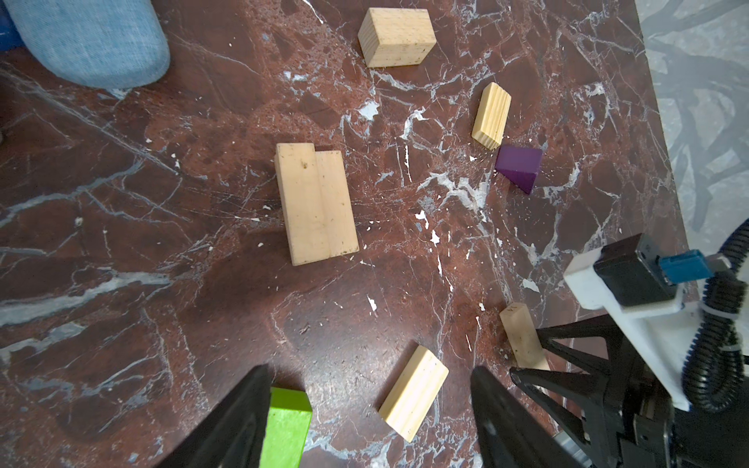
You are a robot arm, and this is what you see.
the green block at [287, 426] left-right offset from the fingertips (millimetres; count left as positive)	50
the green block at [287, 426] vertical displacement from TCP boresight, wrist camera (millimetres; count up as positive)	-80
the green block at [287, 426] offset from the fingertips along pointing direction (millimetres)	32
